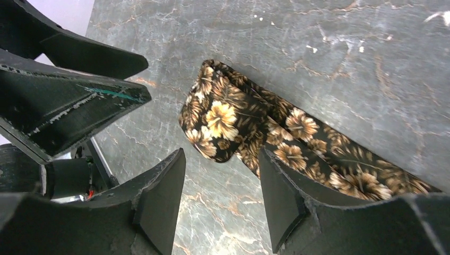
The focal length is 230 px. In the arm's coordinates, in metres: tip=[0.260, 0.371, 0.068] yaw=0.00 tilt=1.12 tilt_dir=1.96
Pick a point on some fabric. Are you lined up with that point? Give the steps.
Fabric: at (236, 118)
Spot straight below the gripper: (264, 153)
Offset right in the picture ≈ 0.004 m
Offset up in the picture ≈ 0.024 m
Picture right, in the arm's axes = (cos(yaw), sin(yaw)) = (cos(0.00), sin(0.00)) = (1.000, 0.000)
Picture up, in the arm's axes = (-sin(yaw), cos(yaw)) = (0.000, 1.000)
Move = offset right × picture right + offset up × picture up = 0.004 × (1.000, 0.000) + 0.024 × (0.000, 1.000) = (0.004, 0.024) m
New position = tip + move = (0.260, 0.371) + (0.004, 0.024) = (0.264, 0.395) m
Length of the move = √(0.004² + 0.024²) = 0.024 m
Lined up (within 0.02 m)? 0.024 ≥ 0.02, so no
